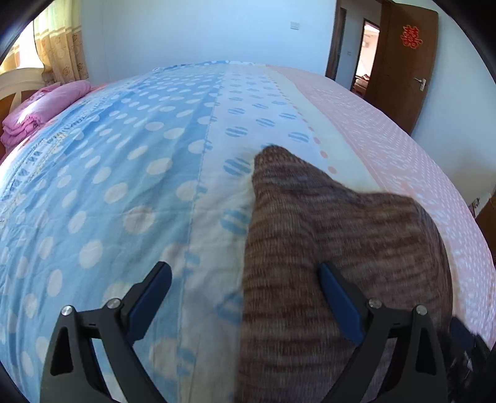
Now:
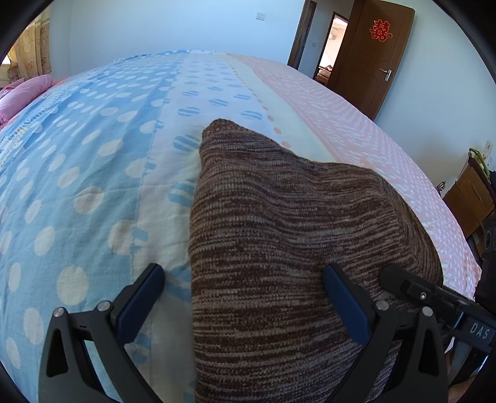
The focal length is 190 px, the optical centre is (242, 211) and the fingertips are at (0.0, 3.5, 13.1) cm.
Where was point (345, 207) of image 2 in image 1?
[388, 241]
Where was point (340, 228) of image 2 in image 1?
[382, 259]
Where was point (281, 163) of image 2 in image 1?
[330, 199]
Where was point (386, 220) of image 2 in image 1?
[422, 258]
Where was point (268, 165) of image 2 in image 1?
[318, 202]
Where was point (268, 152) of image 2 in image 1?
[320, 187]
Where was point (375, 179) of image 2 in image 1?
[414, 211]
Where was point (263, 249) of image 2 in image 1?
[312, 288]
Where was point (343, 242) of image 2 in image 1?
[385, 273]
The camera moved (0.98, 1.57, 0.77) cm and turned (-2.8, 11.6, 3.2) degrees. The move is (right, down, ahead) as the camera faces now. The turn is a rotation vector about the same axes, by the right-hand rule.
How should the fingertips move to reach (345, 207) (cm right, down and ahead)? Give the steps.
Match in image 1: (388, 241)
Lens distortion: too large to triangulate
Depth by eye ≈ 13.0 cm
Right of the camera ≈ 7.9 cm
Down from the camera ≈ -0.3 cm
Offset = (right, down, depth) - fingertips = (7.9, -0.3, 13.0) - (0.0, 3.5, 13.1) = (7.9, -3.8, -0.1) cm
Between the fingers? no
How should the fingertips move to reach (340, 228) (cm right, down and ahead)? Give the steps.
Match in image 1: (382, 259)
Lens distortion: too large to triangulate
Depth by eye ≈ 11.9 cm
Right of the camera ≈ 6.8 cm
Down from the camera ≈ 1.2 cm
Offset = (right, down, depth) - fingertips = (6.8, 1.2, 11.9) - (0.0, 3.5, 13.1) = (6.8, -2.3, -1.2) cm
Between the fingers? no
